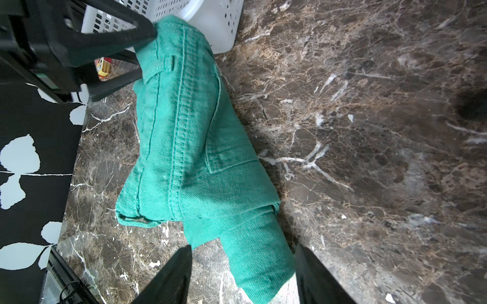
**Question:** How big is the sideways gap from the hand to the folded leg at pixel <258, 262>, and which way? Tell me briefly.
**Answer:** From here, 0.6 inches to the right.

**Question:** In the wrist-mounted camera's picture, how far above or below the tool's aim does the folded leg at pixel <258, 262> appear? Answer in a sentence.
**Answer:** You need 2.5 inches down.

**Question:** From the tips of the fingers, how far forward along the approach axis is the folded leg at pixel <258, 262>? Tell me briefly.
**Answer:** Around 1.4 inches forward.

